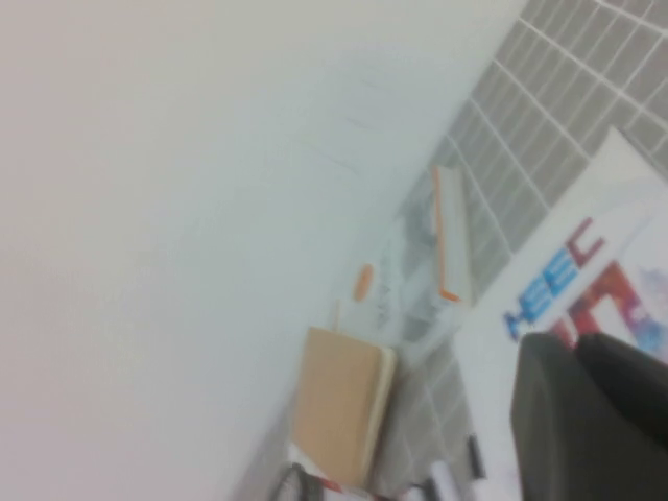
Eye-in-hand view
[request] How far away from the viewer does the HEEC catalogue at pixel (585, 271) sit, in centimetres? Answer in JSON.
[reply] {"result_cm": 40}
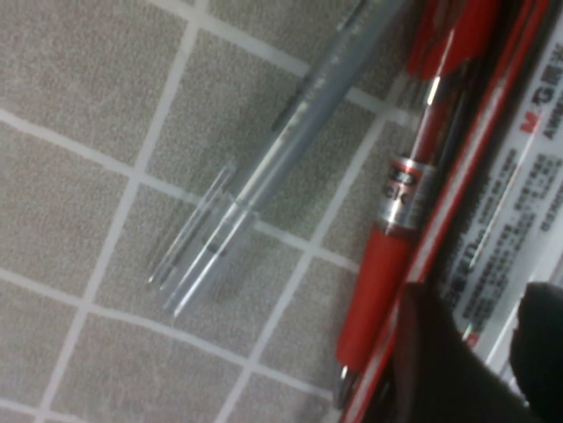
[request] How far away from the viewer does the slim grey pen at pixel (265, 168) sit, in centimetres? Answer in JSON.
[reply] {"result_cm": 13}
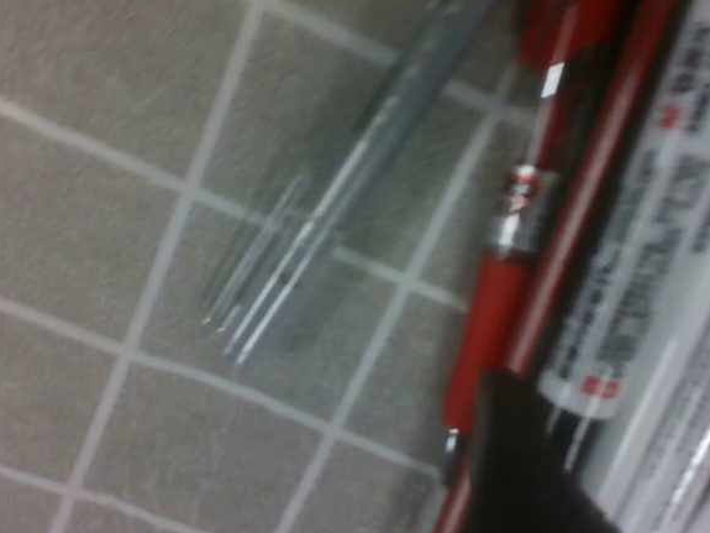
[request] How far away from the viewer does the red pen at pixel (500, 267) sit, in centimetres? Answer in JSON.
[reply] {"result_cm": 15}
